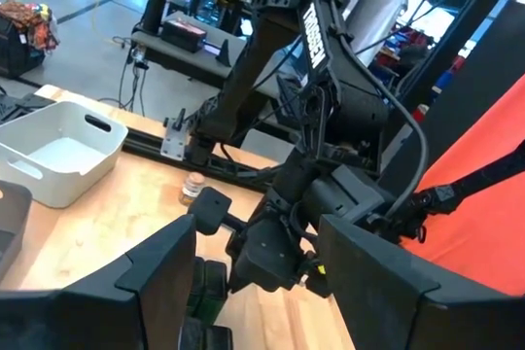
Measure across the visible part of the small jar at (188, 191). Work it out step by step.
Real span ~ 6.9 cm
Edges: (182, 203), (200, 173)
Apparent span = sqrt((200 - 182)**2 + (203 - 173)**2) = 35 px
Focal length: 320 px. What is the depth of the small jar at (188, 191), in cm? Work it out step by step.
Depth = focal length * real span / apparent span = 320 * 6.9 / 35 = 63.1 cm
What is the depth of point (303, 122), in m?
0.30
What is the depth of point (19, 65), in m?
2.30
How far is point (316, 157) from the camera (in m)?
0.28
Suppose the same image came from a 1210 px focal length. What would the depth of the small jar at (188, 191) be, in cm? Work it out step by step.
Depth = focal length * real span / apparent span = 1210 * 6.9 / 35 = 238.5 cm
